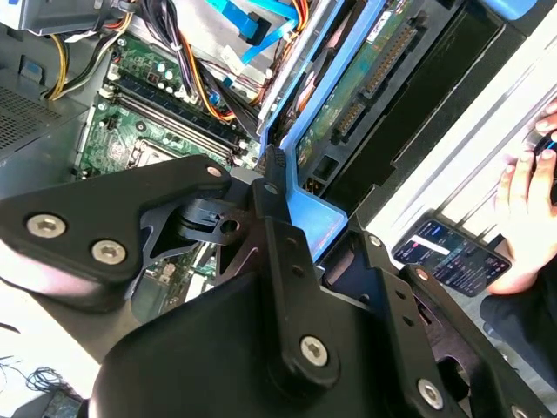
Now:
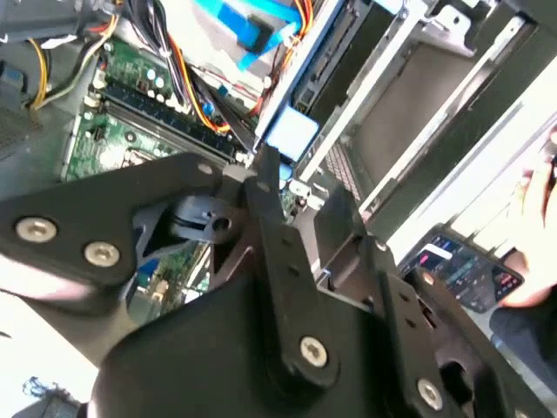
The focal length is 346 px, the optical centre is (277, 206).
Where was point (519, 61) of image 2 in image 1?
[487, 51]
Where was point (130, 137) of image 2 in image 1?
[140, 126]
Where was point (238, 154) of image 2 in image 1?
[242, 142]
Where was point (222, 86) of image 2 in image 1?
[227, 78]
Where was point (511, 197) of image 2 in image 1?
[497, 184]
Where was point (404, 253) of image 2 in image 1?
[397, 239]
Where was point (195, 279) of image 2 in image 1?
[201, 259]
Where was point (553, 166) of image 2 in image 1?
[535, 155]
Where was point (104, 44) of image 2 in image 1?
[118, 40]
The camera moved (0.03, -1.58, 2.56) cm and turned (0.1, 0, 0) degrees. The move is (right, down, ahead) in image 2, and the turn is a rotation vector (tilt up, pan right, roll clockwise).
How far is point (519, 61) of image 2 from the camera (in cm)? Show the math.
Match in image 1: (487, 51)
Lens distortion: small
Without the rotation = (487, 51) rotated by (-0.1, 0, 0) degrees = (487, 52)
Shift in x = 487 − 519 = -32 px
Pixels from centre = 487 − 277 = 210 px
Depth = (focal length × move right − pixels from centre × move ahead) / shift = (346 × 0.03 − 210 × 2.56) / (-32) = (10.38 − 537.6) / (-32) = -527.22 / (-32) = 16.5 cm
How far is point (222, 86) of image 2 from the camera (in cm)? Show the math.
Match in image 1: (227, 78)
Lens distortion: small
Without the rotation = (227, 78) rotated by (-0.1, 0, 0) degrees = (227, 79)
Shift in y = 79 − 86 = -7 px, too small to triangulate
Estimated depth ≈ 28.5 cm
